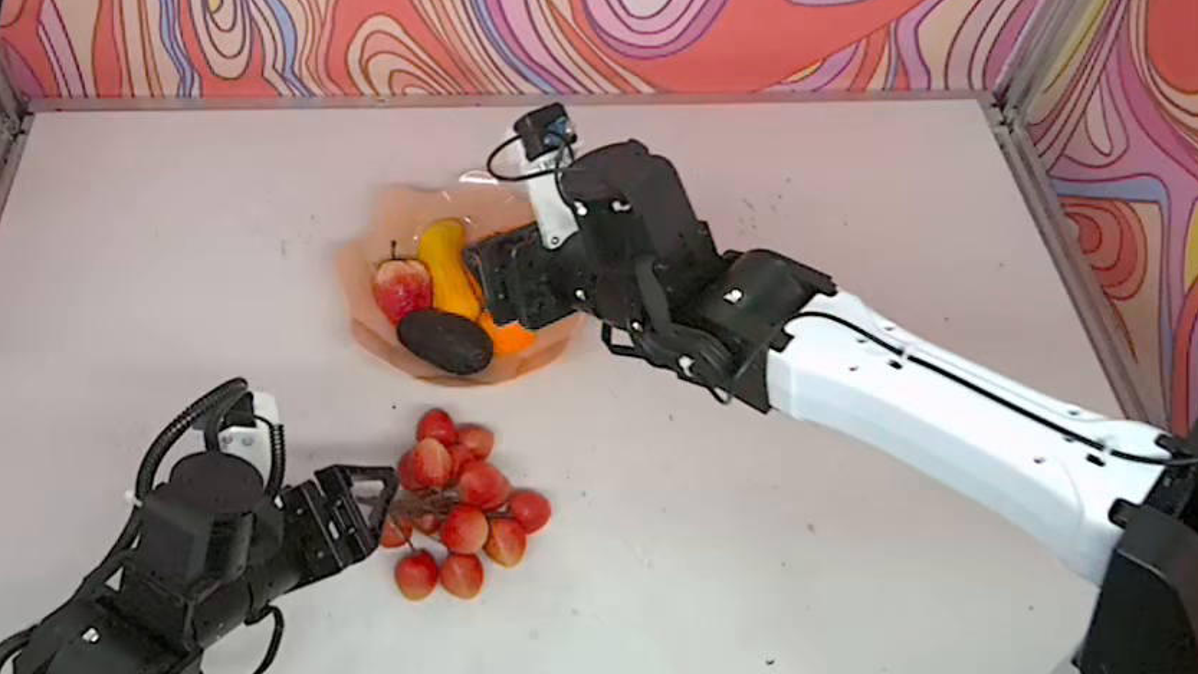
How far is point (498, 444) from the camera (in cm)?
95.2
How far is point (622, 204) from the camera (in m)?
0.606
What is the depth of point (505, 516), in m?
0.896
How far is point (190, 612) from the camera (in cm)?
61.0
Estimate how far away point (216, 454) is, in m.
0.654
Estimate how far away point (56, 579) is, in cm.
62.5
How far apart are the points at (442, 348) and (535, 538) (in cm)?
18.3
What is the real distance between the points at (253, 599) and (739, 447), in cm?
32.9
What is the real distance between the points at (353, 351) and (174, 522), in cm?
37.4
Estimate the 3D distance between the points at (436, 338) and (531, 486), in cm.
15.5
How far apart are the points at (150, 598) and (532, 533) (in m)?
0.369
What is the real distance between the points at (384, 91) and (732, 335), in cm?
76.7
